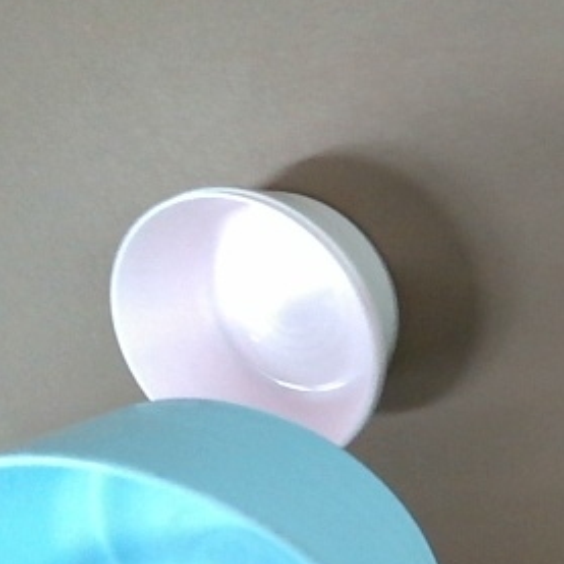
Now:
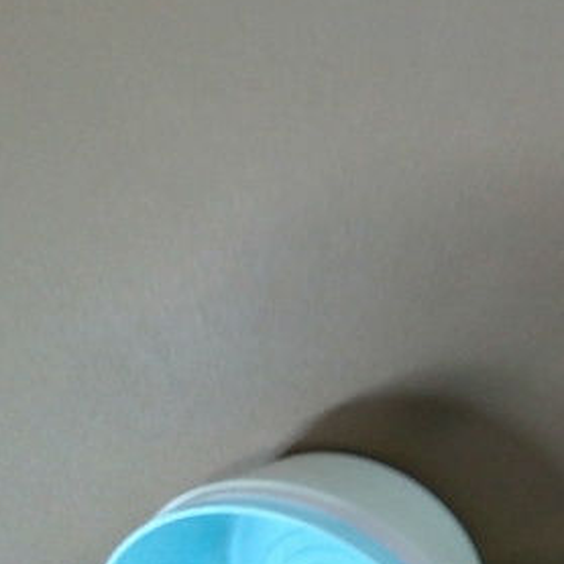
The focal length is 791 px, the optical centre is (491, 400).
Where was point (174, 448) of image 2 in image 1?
[176, 172]
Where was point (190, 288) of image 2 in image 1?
[211, 43]
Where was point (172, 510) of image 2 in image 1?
[174, 194]
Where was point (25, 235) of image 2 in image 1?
out of view
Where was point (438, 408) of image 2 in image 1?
[380, 173]
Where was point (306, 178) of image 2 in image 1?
out of view
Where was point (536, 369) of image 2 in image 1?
[455, 156]
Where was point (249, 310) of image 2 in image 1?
[253, 70]
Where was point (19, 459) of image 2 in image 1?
[50, 160]
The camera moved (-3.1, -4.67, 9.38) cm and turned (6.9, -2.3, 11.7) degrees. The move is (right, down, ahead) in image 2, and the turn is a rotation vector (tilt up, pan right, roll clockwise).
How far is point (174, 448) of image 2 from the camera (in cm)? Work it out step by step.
Same point in image 1: (176, 172)
Lens distortion: small
With the camera's turn undone = (176, 172) rotated by (-6.9, 2.3, -11.7) degrees = (190, 336)
Shift in y = 336 - 448 = -112 px
Pixels from centre = 336 - 400 = -64 px
Depth = (focal length * move down - pixels from centre * move ahead) / shift = (791 * (-4.67) - (-64) * 9.38) / (-112) = (-3693.97 - (-600.32)) / (-112) = -3093.65 / (-112) = 27.6 cm
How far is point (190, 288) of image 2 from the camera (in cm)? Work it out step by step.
Same point in image 1: (211, 43)
Lens distortion: small
With the camera's turn undone = (211, 43) rotated by (-6.9, 2.3, -11.7) degrees = (203, 212)
Shift in y = 212 - 288 = -76 px
Pixels from centre = 212 - 400 = -188 px
Depth = (focal length * move down - pixels from centre * move ahead) / shift = (791 * (-4.67) - (-188) * 9.38) / (-76) = (-3693.97 - (-1763.44)) / (-76) = -1930.53 / (-76) = 25.4 cm
